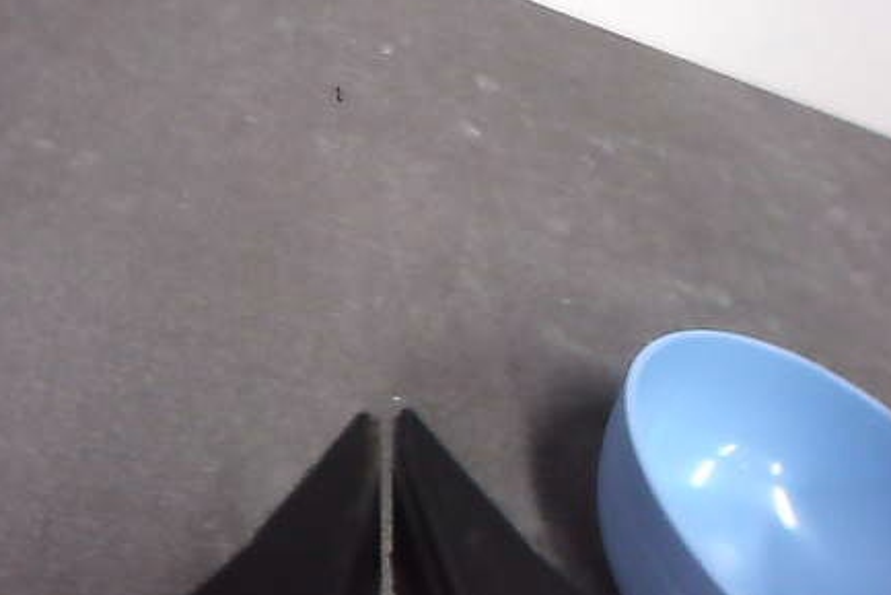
[request] How much higher or lower than the tool line is the bowl near [805, 534], as seen by the wrist camera in cm? Number only. Use signs: + is down.
[reply] 13.6
[request] Is the bowl near [805, 534] left or right of the robot hand?
[reply] right
[request] 27 cm forward along the gripper axis — would that still leave it short of the bowl near [805, 534]?
[reply] No
